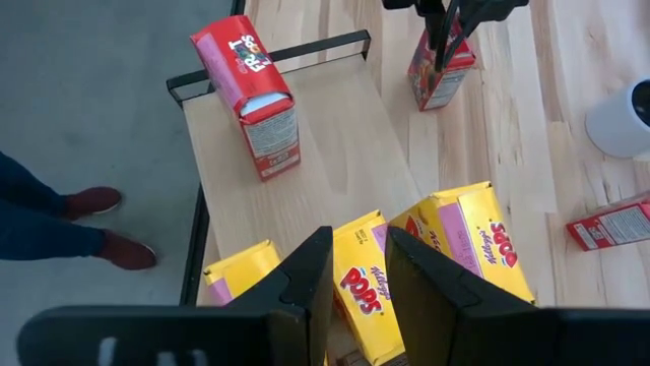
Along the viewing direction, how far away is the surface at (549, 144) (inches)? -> I'd say 19.8 in.
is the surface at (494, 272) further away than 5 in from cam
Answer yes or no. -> Yes.
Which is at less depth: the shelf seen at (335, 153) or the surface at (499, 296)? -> Going with the surface at (499, 296).
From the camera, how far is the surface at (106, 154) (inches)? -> Depth: 54.1 in.
